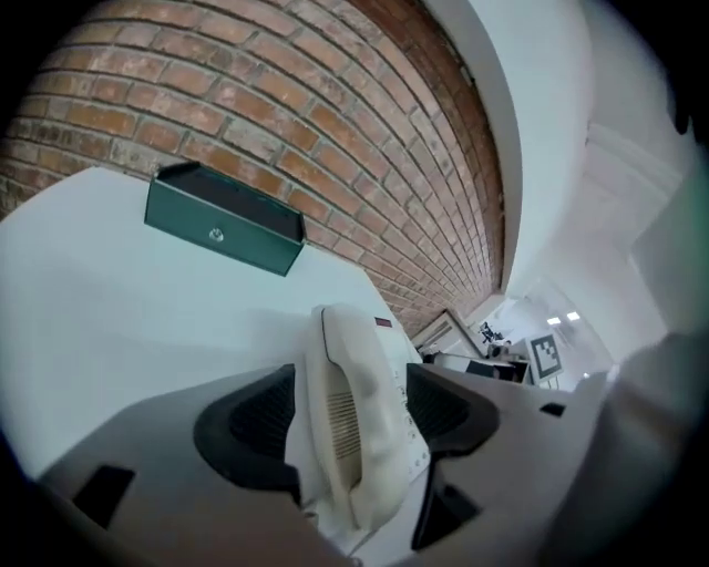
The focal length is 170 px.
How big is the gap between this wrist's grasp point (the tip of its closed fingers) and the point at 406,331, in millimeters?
1407

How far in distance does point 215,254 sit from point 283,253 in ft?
0.34

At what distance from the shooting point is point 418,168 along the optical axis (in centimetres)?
41.7

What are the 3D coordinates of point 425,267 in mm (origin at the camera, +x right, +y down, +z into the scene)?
(356, -80, 799)

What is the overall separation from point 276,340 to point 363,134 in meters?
0.45

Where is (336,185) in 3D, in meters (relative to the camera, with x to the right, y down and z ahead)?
(-0.045, -0.240, 0.373)

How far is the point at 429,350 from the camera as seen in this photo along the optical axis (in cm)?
223.7

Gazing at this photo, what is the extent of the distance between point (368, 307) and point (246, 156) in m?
0.44

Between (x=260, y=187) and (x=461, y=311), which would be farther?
(x=461, y=311)

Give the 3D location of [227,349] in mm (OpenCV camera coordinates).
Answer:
(-131, 68, 142)

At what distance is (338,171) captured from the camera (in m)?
0.35

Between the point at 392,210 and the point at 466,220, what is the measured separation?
456mm

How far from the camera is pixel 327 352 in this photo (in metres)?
0.14

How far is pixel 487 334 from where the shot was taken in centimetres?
272.0

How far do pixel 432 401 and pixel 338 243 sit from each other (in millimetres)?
475

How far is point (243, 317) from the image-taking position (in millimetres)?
180

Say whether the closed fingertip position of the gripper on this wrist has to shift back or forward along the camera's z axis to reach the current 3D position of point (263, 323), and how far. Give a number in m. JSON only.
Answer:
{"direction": "forward", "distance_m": 0.083}

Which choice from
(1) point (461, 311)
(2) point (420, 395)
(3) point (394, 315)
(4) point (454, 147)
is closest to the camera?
(2) point (420, 395)

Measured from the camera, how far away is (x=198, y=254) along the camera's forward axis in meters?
0.18

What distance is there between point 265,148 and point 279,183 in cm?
7.9

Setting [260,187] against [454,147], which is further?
[454,147]

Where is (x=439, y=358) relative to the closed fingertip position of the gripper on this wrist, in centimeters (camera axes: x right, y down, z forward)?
(10.3, 4.5, 8.5)

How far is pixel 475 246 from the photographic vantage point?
880 millimetres

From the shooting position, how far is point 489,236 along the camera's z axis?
87.1 centimetres

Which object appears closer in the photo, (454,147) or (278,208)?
(278,208)

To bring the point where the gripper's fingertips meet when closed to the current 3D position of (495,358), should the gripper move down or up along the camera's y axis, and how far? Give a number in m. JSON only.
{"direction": "down", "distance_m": 0.061}

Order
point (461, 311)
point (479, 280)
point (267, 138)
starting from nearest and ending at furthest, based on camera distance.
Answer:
1. point (267, 138)
2. point (479, 280)
3. point (461, 311)
